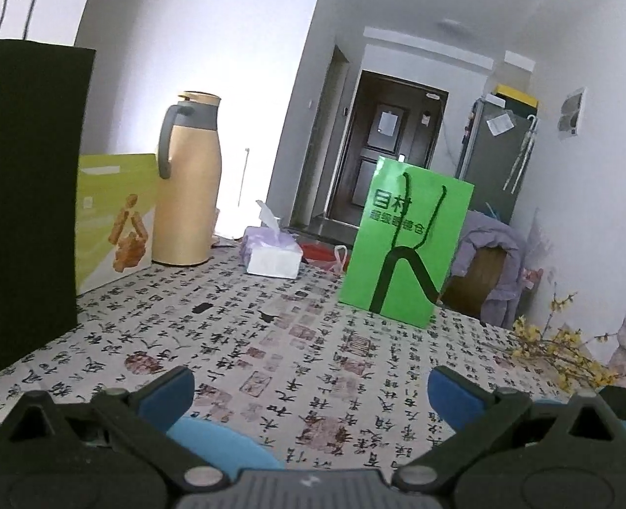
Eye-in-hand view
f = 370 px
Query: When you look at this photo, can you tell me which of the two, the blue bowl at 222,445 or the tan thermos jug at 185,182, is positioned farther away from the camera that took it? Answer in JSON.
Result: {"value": "tan thermos jug"}
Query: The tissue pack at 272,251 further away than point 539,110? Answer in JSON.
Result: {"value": false}
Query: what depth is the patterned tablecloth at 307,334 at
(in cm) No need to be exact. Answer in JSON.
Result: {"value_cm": 56}
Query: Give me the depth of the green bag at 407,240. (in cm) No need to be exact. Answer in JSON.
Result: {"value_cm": 65}
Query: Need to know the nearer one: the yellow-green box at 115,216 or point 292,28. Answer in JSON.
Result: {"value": "yellow-green box at 115,216"}
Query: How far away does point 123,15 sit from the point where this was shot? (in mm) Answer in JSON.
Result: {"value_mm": 2988}
